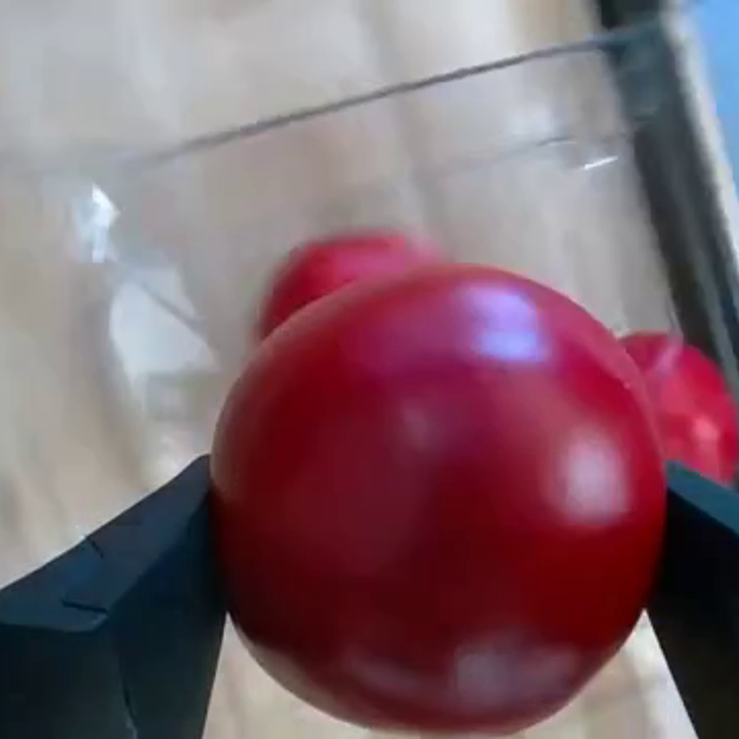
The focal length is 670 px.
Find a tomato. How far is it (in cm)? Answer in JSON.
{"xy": [438, 462], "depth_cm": 7.5}
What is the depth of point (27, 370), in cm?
23.8
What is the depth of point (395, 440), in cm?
7.6
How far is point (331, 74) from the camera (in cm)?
25.6
